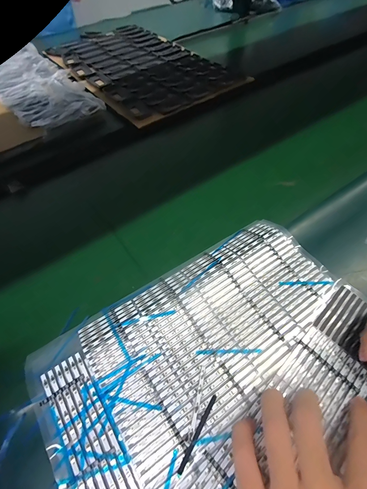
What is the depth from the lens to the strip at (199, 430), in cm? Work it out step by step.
Opposite edges: (215, 394), (178, 475)
Real span parallel to the image plane: about 7.3 cm
Span in pixels = sqrt((215 - 178)^2 + (475 - 394)^2) = 89 px
Focal length: about 260 px
Distance = focal length * real span / span in pixels = 260 * 7.3 / 89 = 21.3 cm
